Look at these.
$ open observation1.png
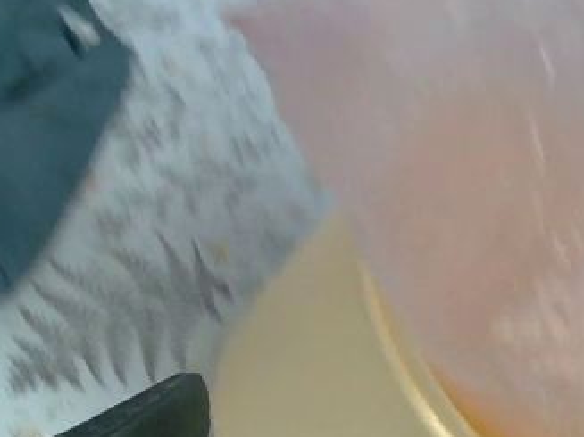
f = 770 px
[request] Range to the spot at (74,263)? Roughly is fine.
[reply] 52 cm
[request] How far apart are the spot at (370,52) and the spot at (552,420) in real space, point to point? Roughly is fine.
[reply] 16 cm
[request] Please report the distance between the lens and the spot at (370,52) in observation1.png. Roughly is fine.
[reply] 25 cm
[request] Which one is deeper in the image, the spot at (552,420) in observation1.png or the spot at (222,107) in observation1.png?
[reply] the spot at (222,107) in observation1.png
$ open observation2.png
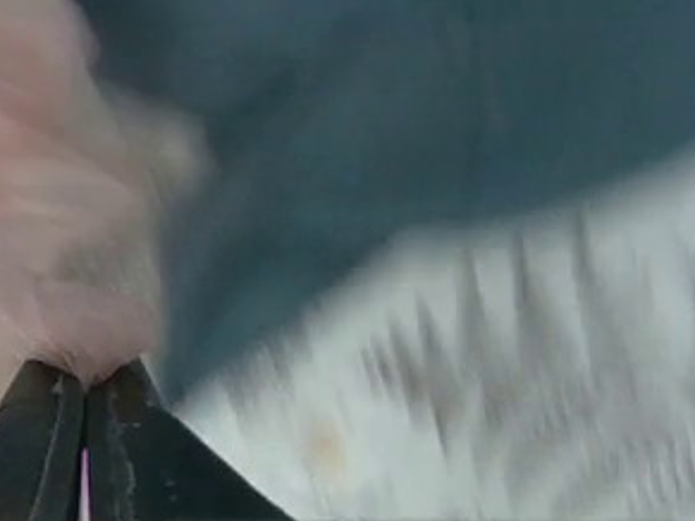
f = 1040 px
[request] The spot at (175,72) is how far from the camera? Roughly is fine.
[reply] 35 cm
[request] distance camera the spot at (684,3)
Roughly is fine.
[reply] 35 cm
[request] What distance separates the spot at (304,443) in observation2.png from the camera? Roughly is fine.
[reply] 38 cm
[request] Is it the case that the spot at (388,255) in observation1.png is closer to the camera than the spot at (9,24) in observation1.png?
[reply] yes
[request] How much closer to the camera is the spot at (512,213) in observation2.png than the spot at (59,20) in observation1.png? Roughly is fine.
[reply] 23 cm
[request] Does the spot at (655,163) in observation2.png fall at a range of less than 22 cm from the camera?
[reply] no
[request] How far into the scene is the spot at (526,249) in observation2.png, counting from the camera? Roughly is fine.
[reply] 37 cm
